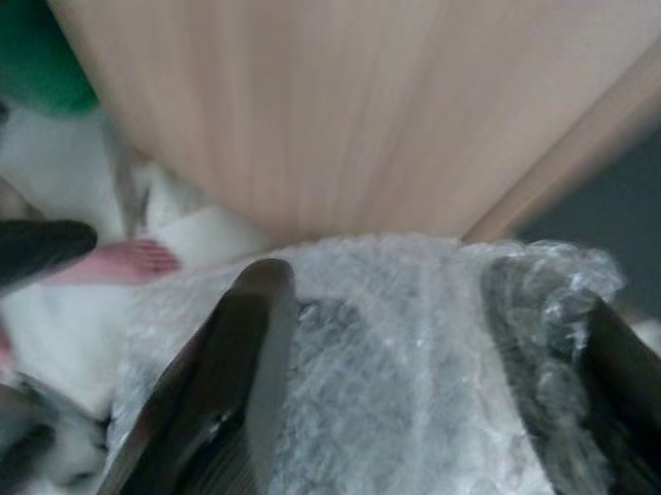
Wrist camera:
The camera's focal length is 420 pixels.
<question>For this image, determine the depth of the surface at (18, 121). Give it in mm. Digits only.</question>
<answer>835</answer>
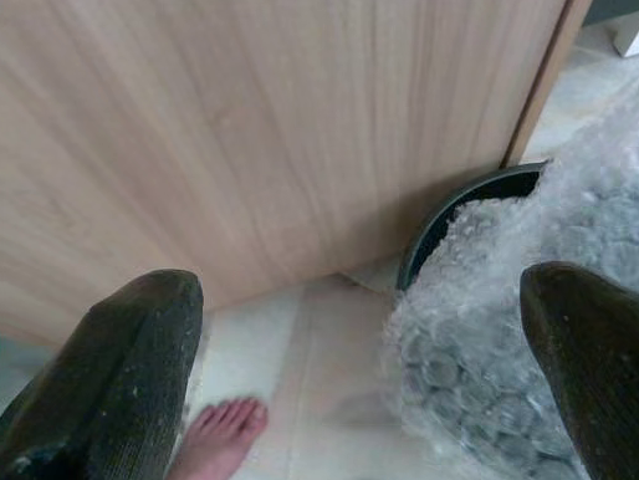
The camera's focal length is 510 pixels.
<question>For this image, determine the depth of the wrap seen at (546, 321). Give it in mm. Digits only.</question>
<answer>89</answer>
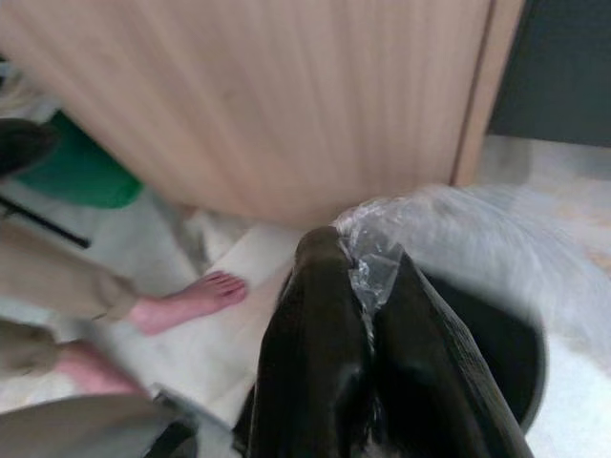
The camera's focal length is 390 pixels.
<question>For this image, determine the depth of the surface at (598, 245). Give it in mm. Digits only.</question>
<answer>644</answer>
